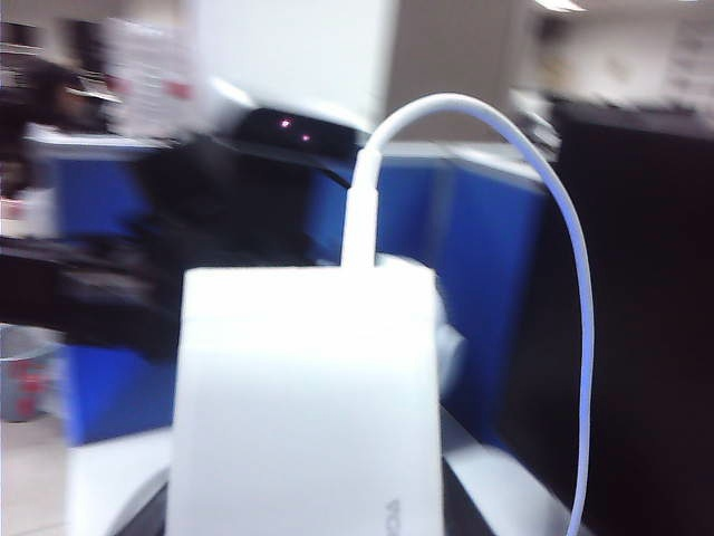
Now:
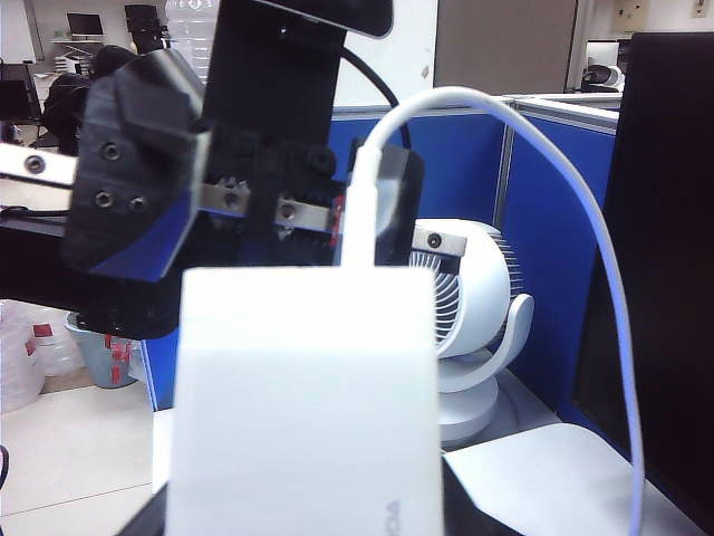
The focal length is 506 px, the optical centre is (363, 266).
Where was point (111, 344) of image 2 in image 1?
[26, 374]
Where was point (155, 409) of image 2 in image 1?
[78, 442]
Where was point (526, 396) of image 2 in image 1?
[454, 428]
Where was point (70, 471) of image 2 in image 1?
out of view
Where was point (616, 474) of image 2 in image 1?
[536, 499]
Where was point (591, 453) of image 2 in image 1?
[514, 481]
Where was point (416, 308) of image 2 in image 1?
moved
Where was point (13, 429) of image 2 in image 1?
out of view
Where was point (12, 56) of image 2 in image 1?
out of view
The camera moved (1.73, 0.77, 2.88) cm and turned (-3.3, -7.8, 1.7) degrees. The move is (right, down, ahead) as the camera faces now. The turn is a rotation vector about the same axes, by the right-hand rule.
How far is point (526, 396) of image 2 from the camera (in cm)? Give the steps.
In image 1: (454, 428)
Lens distortion: small
Corrected for the turn = (454, 428) rotated by (3.3, 7.8, -1.7) degrees = (530, 398)
Parallax in x = 530 − 526 = 4 px, too small to triangulate
Estimated depth ≈ 81.2 cm
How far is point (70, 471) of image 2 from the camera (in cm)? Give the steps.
In image 1: out of view, so can't triangulate
Estimated depth ≈ 145.0 cm
